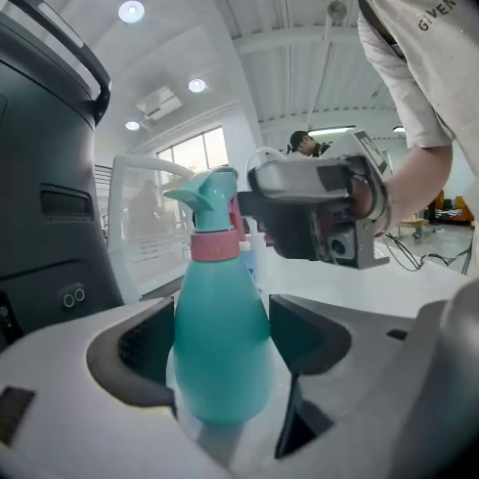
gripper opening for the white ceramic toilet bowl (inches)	white ceramic toilet bowl not visible
